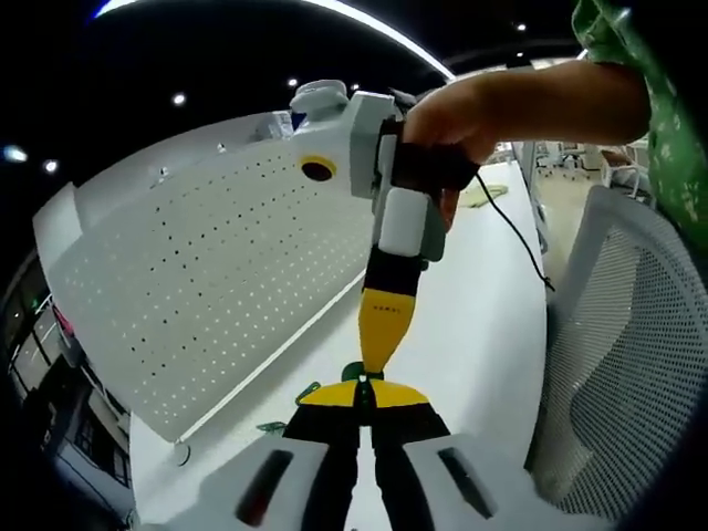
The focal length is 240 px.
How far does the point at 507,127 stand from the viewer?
0.419 feet

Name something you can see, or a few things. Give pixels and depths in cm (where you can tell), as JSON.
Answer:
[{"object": "white perforated mounting plate", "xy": [199, 277], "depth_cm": 30.6}, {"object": "white mesh chair", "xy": [625, 365]}, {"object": "table", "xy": [476, 354], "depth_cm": 24.7}, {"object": "black cable", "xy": [520, 232]}]

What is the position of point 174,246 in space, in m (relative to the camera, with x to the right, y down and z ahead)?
(-0.285, -0.038, 0.274)

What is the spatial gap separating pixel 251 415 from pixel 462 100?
44.3 centimetres

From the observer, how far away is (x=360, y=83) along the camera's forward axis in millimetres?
3478

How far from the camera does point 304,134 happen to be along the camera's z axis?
13.1cm

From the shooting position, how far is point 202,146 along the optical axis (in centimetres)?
214.3

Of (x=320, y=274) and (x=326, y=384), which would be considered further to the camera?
(x=320, y=274)

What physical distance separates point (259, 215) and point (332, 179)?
0.282 metres

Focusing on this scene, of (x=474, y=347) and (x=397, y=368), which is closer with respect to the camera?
(x=474, y=347)

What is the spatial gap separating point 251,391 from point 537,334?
440mm

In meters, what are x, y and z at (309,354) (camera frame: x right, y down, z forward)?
(-0.087, 0.144, 0.378)

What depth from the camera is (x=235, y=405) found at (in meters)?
0.307

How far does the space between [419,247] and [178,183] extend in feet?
1.247

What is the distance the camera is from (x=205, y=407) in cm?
28.6

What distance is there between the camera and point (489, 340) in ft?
0.839

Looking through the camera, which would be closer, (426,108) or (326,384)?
(426,108)

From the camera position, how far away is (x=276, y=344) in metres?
0.407
